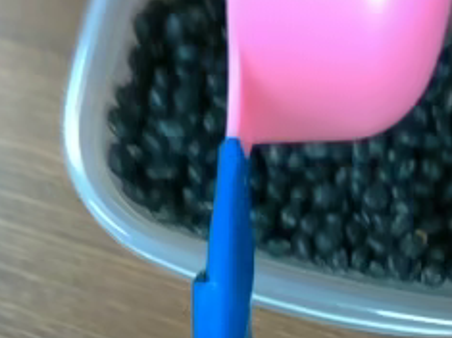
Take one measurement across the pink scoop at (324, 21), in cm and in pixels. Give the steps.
Physical span ≈ 3.8 cm
Edge pixels: (229, 21), (447, 21)
Span in the image = 447 − 229 = 218 px
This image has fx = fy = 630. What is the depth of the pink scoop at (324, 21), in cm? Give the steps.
Distance = focal length × physical span ÷ span in the image = 630 × 3.8 ÷ 218 = 11.0 cm
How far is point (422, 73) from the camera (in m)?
0.11
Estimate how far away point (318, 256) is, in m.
0.21
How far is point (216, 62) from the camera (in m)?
0.20
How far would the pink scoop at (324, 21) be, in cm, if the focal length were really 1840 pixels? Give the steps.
Distance = focal length × physical span ÷ span in the image = 1840 × 3.8 ÷ 218 = 32.1 cm
